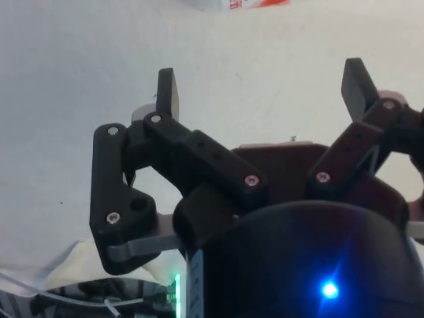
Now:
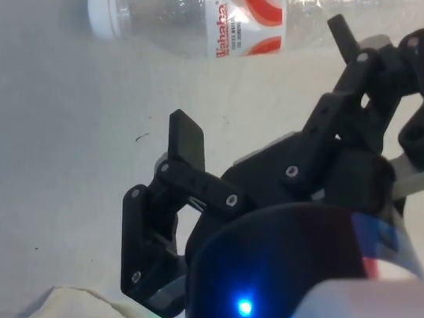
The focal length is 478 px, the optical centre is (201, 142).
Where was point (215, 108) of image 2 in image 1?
[229, 64]
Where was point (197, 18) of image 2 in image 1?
out of view
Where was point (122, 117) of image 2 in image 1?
[140, 74]
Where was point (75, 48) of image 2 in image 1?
[95, 5]
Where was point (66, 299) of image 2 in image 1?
[89, 253]
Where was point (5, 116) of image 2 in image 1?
[30, 73]
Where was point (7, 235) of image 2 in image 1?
[33, 190]
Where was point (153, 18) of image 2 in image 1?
out of view
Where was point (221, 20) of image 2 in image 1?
out of view
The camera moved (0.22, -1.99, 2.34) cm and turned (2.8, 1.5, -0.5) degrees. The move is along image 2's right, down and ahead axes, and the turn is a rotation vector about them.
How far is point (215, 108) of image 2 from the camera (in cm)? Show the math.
Match in image 1: (229, 64)
Lens distortion: small
With the camera's turn undone = (229, 64) rotated by (-2.8, -1.5, 0.5) degrees = (217, 88)
Shift in y = 88 - 108 = -20 px
Pixels from centre = 88 - 142 = -54 px
Depth = (focal length * move down - pixels from centre * move ahead) / shift = (478 * (-1.99) - (-54) * 2.34) / (-20) = (-951.22 - (-126.36)) / (-20) = -824.86 / (-20) = 41.2 cm
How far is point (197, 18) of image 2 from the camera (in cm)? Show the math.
Match in image 1: out of view, so can't triangulate
Depth ~ 28.9 cm
